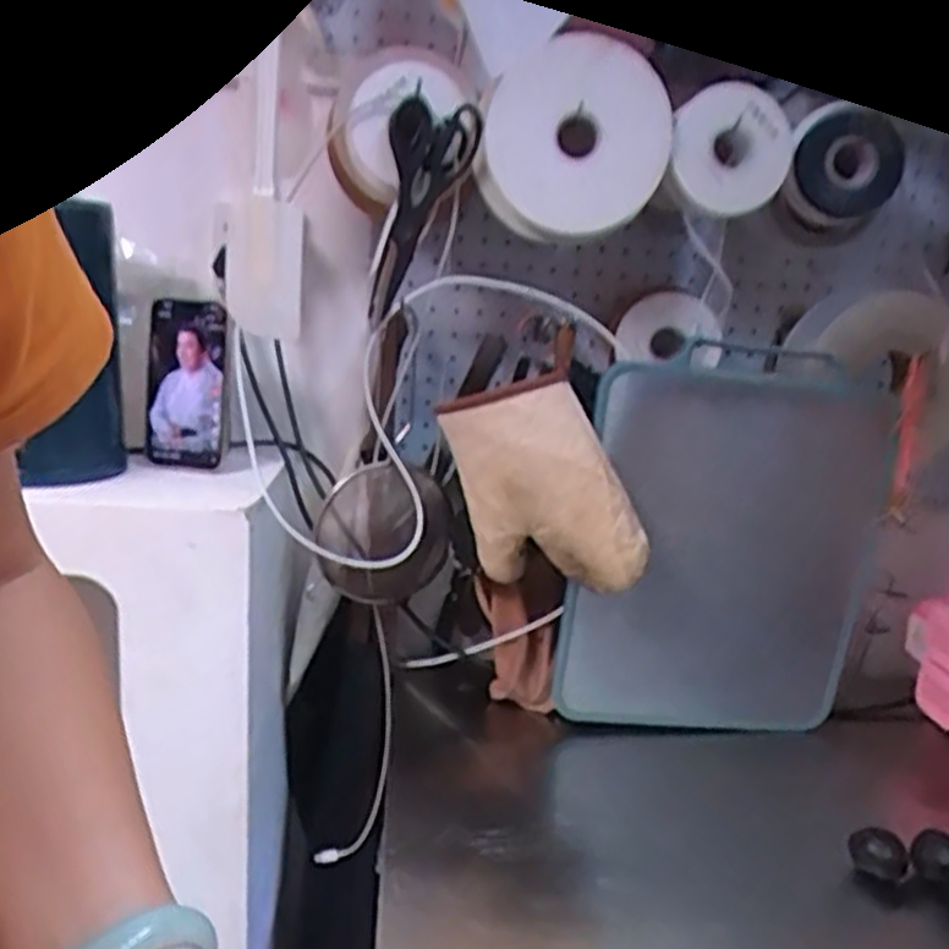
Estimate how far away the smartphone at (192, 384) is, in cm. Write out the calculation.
Edge pixels: (190, 301), (185, 466)
Physical span across the line of sight ~ 16.0 cm
Span in the image = sqrt((190 - 185)**2 + (466 - 301)**2) = 165 px
Focal length ~ 890 px
Depth = focal length * physical span / span in the image = 890 * 16.0 / 165 = 86.3 cm
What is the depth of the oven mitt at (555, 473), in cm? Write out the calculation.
Edge pixels: (540, 385), (601, 592)
Physical span across the line of sight ~ 19.3 cm
Span in the image = sqrt((601 - 540)**2 + (592 - 385)**2) = 216 px
Depth = focal length * physical span / span in the image = 890 * 19.3 / 216 = 79.5 cm
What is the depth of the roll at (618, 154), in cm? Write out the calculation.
Edge pixels: (574, 31), (574, 243)
Physical span across the line of sight ~ 18.7 cm
Span in the image = 243 - 31 = 212 px
Depth = focal length * physical span / span in the image = 890 * 18.7 / 212 = 78.5 cm
